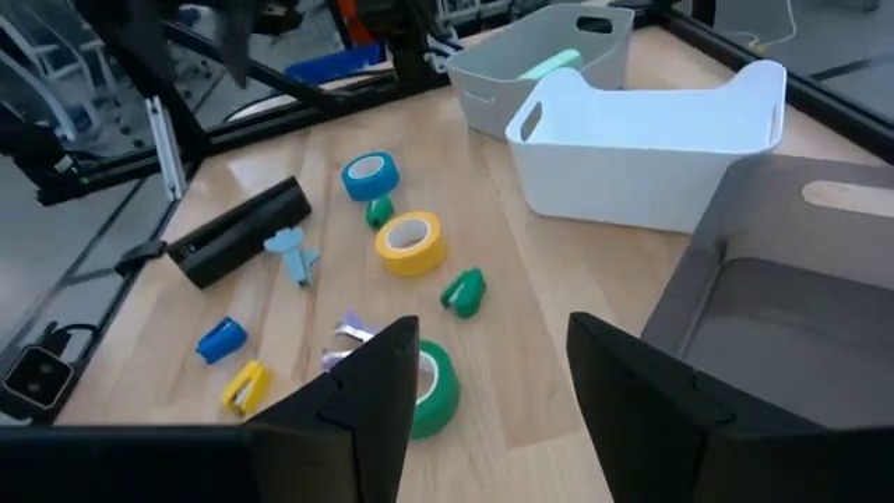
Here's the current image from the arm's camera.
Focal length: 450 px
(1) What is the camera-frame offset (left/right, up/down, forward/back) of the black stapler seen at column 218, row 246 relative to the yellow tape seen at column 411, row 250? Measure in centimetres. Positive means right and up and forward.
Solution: (-20.2, 0.5, 6.9)
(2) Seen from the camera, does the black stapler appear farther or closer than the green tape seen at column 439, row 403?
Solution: farther
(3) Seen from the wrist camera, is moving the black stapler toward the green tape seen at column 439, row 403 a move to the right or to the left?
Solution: right
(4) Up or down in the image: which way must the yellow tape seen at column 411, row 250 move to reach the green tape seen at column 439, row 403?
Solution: down
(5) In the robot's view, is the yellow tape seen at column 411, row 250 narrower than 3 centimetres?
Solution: no
